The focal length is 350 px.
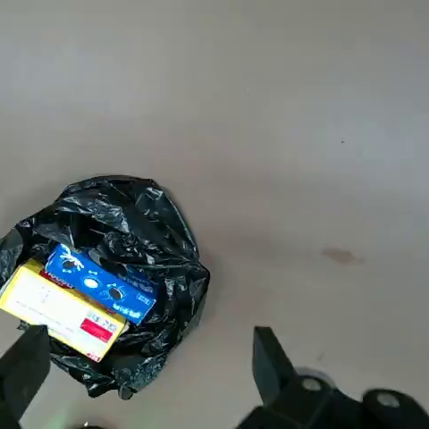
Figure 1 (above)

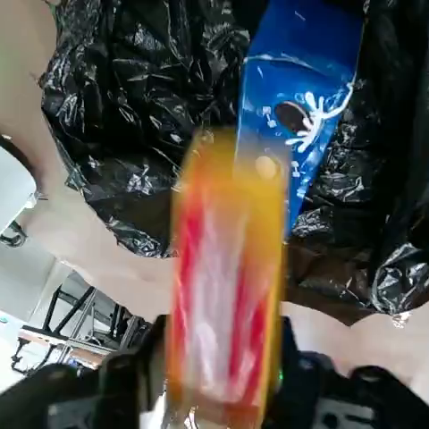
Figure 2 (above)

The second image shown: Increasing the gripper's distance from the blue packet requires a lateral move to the left.
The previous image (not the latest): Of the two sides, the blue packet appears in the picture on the left.
